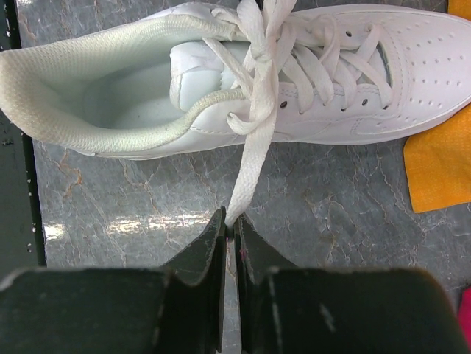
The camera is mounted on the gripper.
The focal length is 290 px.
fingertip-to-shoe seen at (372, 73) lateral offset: right 7.6 cm
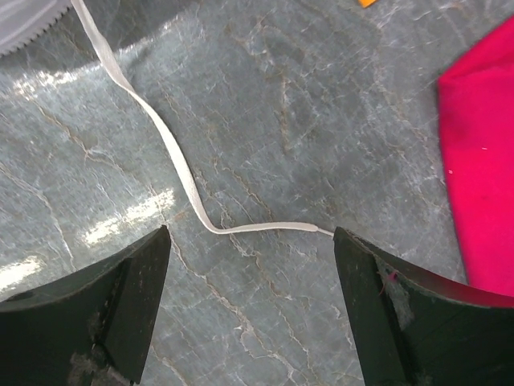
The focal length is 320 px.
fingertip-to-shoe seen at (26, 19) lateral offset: left 11.9 cm
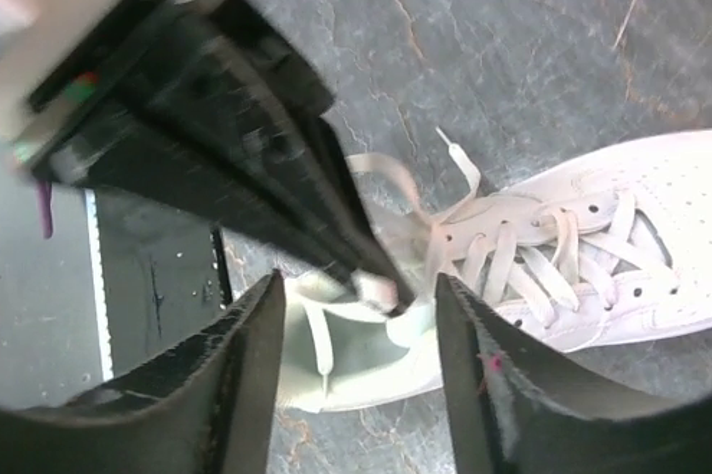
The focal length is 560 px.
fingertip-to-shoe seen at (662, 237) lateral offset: right 12.3 cm
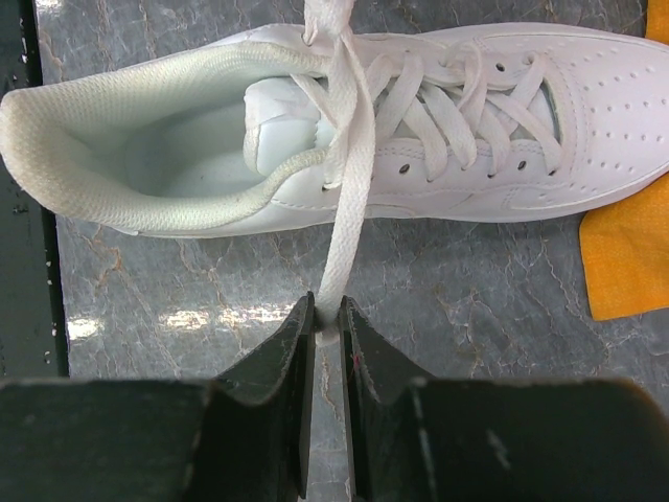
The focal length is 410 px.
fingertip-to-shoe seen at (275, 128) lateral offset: left 1.6 cm
